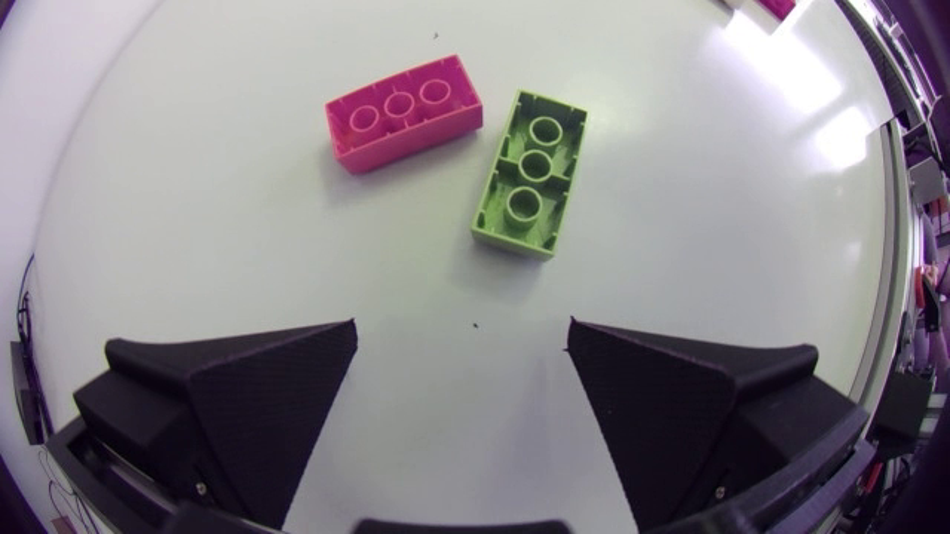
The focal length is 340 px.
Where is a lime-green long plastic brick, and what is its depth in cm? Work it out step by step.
Position in the image: (520, 215)
Edges: (495, 163), (571, 188)
Size in the image = sqrt((571 - 495)**2 + (188 - 163)**2) = 80 px
Actual size ~ 3.1 cm
Distance = focal length * actual size / size in the image = 340 * 3.1 / 80 = 13.2 cm
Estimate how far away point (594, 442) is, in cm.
12.0
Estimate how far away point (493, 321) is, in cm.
13.4
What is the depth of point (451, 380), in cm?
13.1
